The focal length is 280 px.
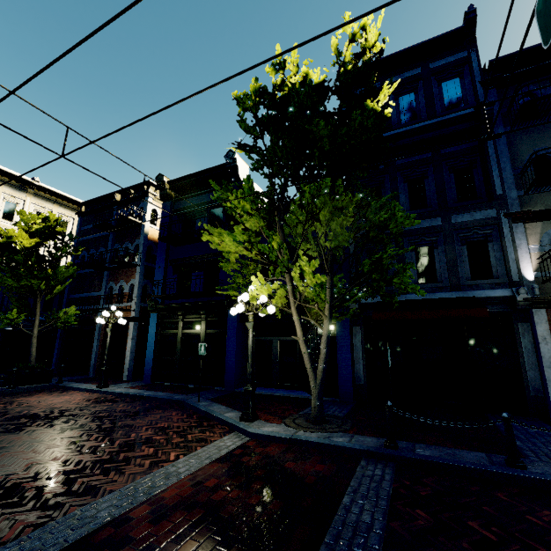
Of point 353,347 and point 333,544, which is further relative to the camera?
point 353,347

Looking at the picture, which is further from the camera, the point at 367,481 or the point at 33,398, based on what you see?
the point at 33,398

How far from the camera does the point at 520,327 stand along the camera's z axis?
8573 millimetres

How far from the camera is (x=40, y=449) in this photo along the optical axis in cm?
589

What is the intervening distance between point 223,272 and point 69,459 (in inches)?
371

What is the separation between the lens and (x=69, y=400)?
1059 centimetres

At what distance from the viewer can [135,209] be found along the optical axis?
16.9 meters

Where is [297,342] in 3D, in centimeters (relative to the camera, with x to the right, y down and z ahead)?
(98, 297, 1241)

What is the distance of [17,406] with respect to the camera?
9.70 metres

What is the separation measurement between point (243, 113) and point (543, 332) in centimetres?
1025

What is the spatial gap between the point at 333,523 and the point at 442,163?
11854mm

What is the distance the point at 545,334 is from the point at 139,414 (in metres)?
12.3

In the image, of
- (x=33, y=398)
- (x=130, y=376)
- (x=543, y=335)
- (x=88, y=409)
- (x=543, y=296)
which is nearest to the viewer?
(x=543, y=335)

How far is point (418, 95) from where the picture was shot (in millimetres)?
11636

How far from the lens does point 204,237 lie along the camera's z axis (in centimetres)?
842

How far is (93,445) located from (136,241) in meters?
13.6

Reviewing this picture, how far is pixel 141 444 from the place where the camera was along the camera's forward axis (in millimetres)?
6218

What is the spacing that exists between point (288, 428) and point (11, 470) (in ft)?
17.4

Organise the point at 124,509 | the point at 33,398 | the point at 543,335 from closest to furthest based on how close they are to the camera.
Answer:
1. the point at 124,509
2. the point at 543,335
3. the point at 33,398

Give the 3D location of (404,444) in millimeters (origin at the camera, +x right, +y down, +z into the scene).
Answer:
(2699, 3538, 5884)

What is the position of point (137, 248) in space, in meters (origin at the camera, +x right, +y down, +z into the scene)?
(-8.64, -1.68, 17.68)

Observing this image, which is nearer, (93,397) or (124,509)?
(124,509)

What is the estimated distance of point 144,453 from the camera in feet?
18.6
